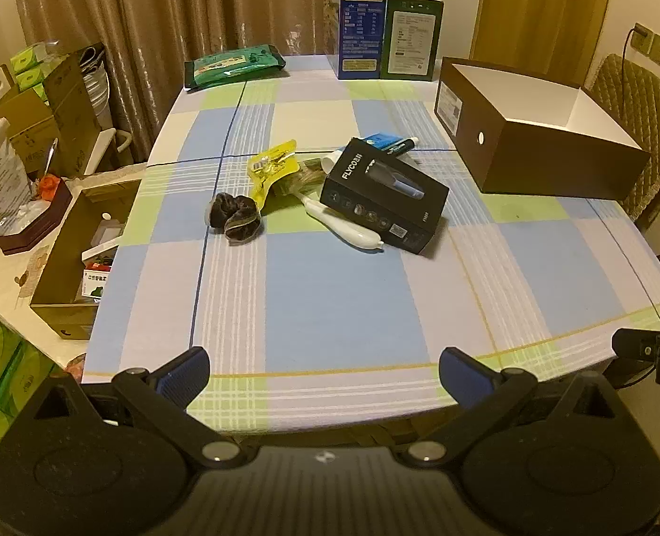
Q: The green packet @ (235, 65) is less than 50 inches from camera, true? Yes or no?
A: Yes.
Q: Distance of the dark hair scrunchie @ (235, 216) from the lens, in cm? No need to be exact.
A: Its depth is about 37 centimetres.
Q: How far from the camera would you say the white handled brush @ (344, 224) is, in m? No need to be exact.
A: 0.38 metres, roughly.
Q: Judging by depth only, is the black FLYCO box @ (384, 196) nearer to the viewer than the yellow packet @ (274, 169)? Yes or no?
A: Yes.
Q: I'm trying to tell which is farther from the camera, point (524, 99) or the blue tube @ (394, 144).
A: That would be point (524, 99).
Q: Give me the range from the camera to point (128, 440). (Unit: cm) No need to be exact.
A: That's 6 centimetres.
